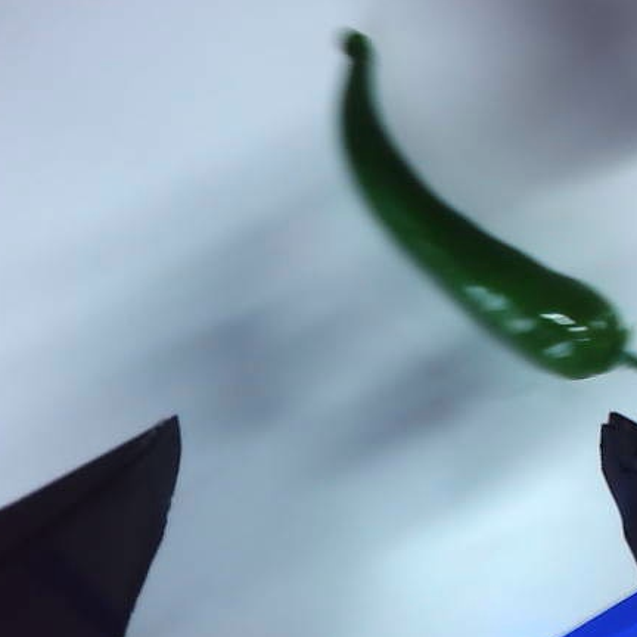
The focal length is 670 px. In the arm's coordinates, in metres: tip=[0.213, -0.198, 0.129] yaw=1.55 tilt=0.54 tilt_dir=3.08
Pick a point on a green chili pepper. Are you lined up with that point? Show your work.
Green chili pepper: pixel (472, 251)
Where the gripper would land: (388, 432)
Offset right in the image ≈ 0.028 m
Offset up in the image ≈ 0.060 m
Image right, in the arm's axes = (cos(yaw), sin(yaw)) = (cos(1.55), sin(1.55)) = (0.021, 1.000)
Image up, in the arm's axes = (-sin(yaw), cos(yaw)) = (-1.000, 0.021)
Move = offset right * image right + offset up * image up = 0.028 * (0.021, 1.000) + 0.060 * (-1.000, 0.021) = (-0.059, 0.029) m
Goal = tip + move = (0.213, -0.198) + (-0.059, 0.029) = (0.154, -0.169) m
Distance to move = sqrt((-0.059)^2 + 0.029^2) = 0.066 m
Lined up (within 0.02 m)? 0.066 >= 0.02, so no
